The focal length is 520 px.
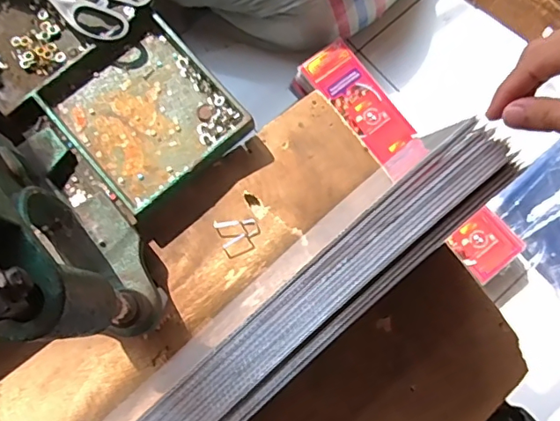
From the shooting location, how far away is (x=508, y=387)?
458 millimetres

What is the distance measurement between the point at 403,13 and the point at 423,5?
54 millimetres

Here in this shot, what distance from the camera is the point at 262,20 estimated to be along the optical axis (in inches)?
47.32

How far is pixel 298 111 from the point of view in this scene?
1.618 feet

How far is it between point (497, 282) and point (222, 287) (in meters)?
0.882

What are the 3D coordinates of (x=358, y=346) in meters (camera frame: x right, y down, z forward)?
(0.070, 0.120, 0.452)

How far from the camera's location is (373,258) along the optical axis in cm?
34.6

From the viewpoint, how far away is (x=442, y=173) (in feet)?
1.187

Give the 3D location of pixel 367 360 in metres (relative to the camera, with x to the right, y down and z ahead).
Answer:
(0.077, 0.132, 0.449)

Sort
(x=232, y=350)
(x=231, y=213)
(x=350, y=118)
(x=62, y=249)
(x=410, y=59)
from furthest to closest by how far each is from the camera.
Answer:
(x=410, y=59) > (x=350, y=118) > (x=231, y=213) > (x=62, y=249) > (x=232, y=350)

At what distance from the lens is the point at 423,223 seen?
352 mm

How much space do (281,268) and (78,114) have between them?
0.748 ft

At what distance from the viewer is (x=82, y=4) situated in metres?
0.473

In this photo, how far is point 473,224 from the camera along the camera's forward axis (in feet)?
3.556

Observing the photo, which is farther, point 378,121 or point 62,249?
point 378,121

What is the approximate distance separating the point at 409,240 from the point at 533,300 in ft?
3.084

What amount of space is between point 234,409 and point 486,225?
2.947 feet

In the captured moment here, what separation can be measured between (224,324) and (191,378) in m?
0.119

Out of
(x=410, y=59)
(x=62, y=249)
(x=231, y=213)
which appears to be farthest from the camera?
(x=410, y=59)

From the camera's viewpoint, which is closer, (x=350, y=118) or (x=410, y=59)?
(x=350, y=118)

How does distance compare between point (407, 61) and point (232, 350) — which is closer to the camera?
point (232, 350)

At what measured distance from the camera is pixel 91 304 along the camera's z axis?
0.279m

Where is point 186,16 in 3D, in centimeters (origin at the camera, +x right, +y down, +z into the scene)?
(-22.4, -46.5, 126.6)
